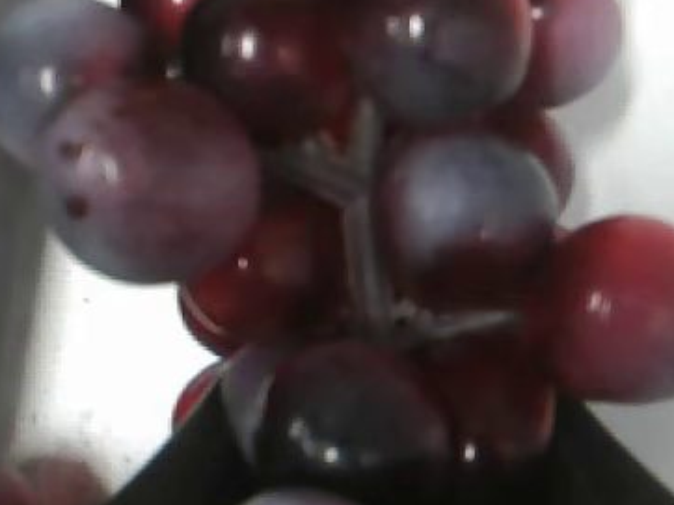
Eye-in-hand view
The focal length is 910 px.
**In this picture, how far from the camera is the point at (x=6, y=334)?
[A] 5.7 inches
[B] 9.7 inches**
A

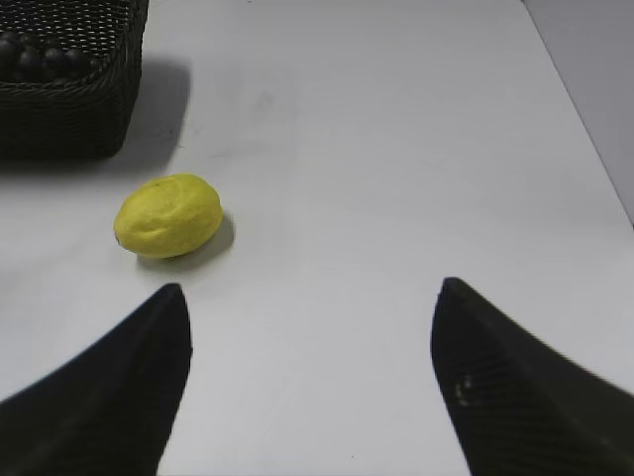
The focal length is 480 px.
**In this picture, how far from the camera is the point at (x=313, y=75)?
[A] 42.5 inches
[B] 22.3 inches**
B

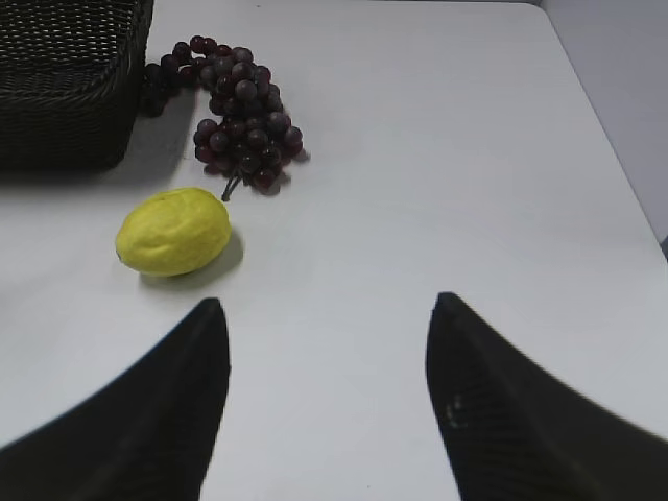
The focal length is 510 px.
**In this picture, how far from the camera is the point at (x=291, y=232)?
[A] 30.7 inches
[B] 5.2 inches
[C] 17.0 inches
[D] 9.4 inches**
C

